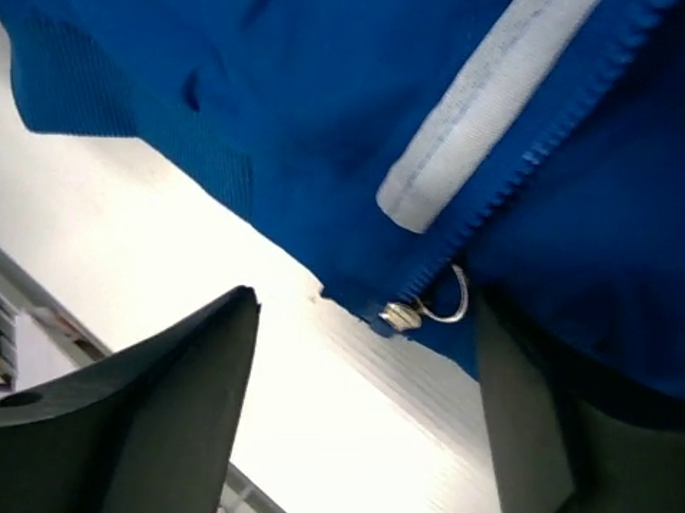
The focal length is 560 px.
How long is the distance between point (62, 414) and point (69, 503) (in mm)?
10

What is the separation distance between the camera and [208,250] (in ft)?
0.746

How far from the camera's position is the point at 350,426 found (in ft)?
0.733

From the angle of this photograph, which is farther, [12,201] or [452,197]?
[12,201]

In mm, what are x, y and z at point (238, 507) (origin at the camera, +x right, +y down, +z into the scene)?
(-56, 137, 315)

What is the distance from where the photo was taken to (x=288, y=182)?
161 millimetres

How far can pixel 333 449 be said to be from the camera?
0.777 feet

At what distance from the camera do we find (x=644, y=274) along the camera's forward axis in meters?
0.114

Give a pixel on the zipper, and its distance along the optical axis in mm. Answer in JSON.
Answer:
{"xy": [561, 129], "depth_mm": 103}

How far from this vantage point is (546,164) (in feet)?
0.376

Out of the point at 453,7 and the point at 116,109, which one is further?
the point at 116,109

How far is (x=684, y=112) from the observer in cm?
9.7

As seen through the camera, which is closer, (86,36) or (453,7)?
(453,7)

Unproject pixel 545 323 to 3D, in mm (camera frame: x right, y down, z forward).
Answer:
(49, 16, 132)

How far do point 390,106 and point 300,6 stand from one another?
0.095 feet

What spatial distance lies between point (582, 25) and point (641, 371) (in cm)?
7.8

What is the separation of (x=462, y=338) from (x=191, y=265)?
13.1 centimetres

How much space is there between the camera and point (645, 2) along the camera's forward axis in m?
0.086
